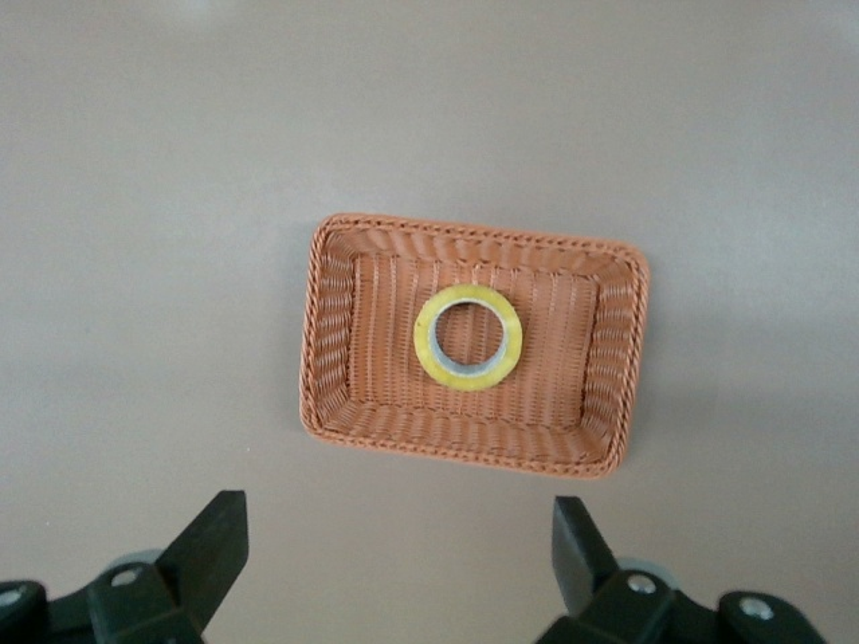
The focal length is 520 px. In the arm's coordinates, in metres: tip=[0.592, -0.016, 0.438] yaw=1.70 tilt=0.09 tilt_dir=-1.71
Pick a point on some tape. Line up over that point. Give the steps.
Tape: at (461, 376)
Where the gripper would land: (459, 358)
Error right in the picture ≈ 0.002 m
Error up in the picture ≈ -0.013 m
Picture right, in the arm's axes = (cos(yaw), sin(yaw)) = (cos(1.70), sin(1.70)) = (-0.129, 0.992)
Picture up, in the arm's axes = (-sin(yaw), cos(yaw)) = (-0.992, -0.129)
Move = error right × picture right + error up × picture up = 0.002 × (-0.129, 0.992) + (-0.013) × (-0.992, -0.129) = (0.013, 0.004) m
Goal = tip + move = (0.592, -0.016) + (0.013, 0.004) = (0.605, -0.012) m
Distance to move = √(0.013² + 0.004²) = 0.014 m
Lined up to begin with (within 0.02 m)? 0.014 < 0.02, so yes
